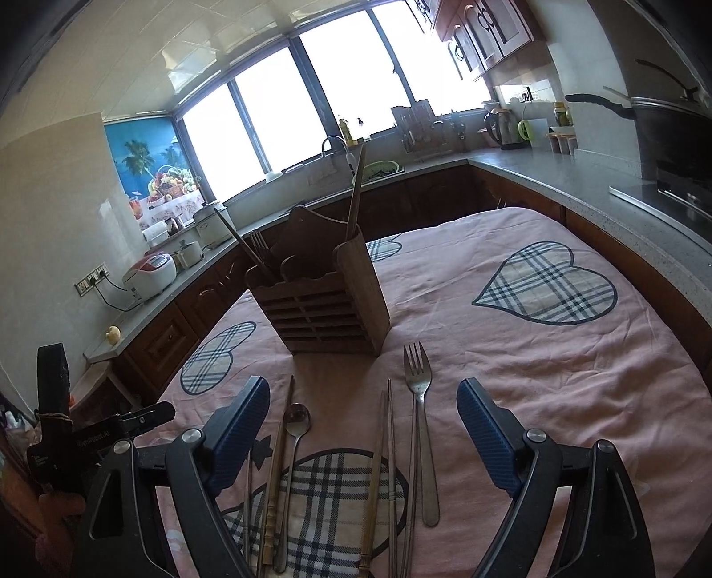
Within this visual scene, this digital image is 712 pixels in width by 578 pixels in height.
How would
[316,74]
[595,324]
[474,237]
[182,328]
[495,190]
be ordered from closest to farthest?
[595,324] → [474,237] → [495,190] → [182,328] → [316,74]

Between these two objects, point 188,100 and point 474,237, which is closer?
point 474,237

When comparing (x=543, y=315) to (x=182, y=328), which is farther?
(x=182, y=328)

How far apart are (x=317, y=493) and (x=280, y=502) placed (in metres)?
0.040

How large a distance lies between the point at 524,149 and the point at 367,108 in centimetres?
125.8

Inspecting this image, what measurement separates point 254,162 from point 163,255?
1.310 meters

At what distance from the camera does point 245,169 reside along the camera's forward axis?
82.60 inches

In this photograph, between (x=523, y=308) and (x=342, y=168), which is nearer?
(x=523, y=308)

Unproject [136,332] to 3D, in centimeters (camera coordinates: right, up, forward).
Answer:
(-91.6, -11.3, 83.6)

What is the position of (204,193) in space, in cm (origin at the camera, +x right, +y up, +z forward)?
(-150.8, 107.0, 216.5)

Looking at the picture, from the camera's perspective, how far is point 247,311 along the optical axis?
0.610 metres

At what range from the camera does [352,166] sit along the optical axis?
5.666ft

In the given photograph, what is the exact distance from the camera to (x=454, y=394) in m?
0.239

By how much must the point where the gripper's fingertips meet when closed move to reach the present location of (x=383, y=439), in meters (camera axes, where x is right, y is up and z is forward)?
(0.019, -0.085, 0.097)

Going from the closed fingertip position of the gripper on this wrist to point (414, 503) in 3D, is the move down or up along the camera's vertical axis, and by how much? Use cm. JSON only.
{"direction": "down", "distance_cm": 11.4}

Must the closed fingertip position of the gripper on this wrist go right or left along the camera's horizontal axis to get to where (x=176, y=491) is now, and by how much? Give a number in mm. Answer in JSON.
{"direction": "left", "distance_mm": 48}

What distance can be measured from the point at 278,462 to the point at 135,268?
4.684 feet

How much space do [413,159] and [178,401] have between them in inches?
72.38

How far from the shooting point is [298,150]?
198.5cm

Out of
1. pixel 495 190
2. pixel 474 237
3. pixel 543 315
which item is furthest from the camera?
pixel 495 190

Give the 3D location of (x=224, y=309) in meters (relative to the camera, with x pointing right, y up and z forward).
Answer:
(-0.760, -0.027, 1.396)

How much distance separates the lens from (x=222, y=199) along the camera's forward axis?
2261 millimetres

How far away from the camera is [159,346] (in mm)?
944

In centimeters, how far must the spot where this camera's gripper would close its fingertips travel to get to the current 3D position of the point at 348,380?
18.8

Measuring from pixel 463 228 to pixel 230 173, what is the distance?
93.32 inches

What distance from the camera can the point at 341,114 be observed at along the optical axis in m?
1.773

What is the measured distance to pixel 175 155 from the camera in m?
1.808
